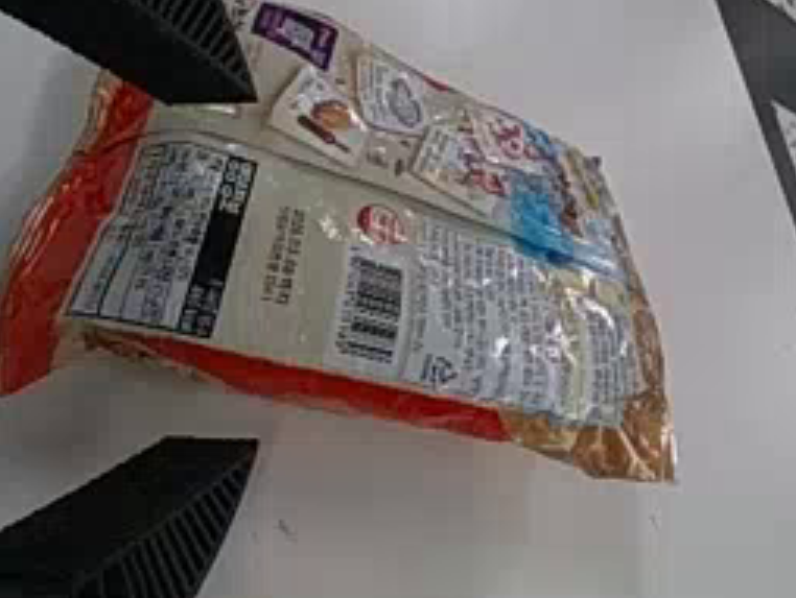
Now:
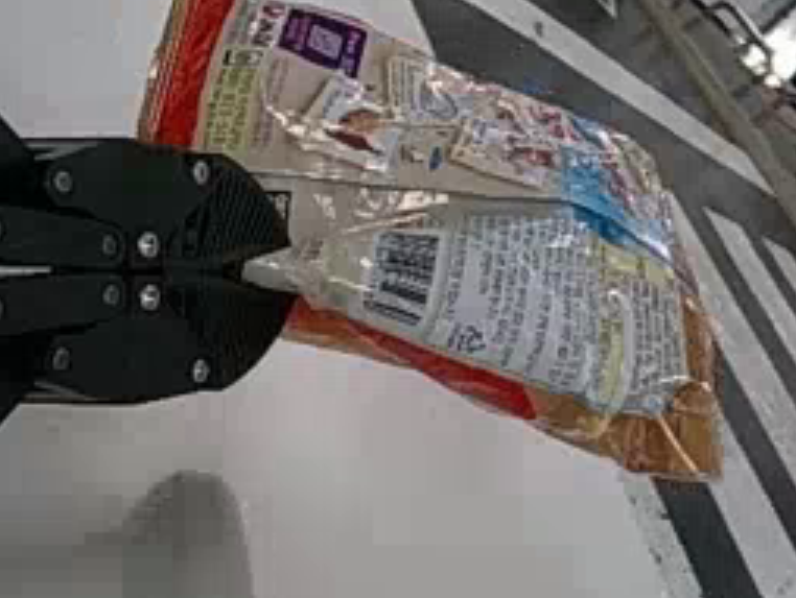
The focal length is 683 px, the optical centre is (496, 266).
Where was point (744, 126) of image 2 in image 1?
out of view
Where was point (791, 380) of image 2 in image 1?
out of view
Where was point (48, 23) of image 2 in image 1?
out of view
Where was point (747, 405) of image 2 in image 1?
out of view
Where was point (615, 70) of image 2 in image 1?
out of view
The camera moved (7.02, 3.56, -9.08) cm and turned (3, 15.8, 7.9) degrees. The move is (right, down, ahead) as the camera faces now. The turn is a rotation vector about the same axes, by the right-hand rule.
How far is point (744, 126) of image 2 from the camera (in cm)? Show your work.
Same point in image 1: out of view, so can't triangulate
Depth by eye ≈ 672.4 cm
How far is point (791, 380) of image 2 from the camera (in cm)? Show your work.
Same point in image 1: out of view, so can't triangulate
Depth by eye ≈ 345.4 cm
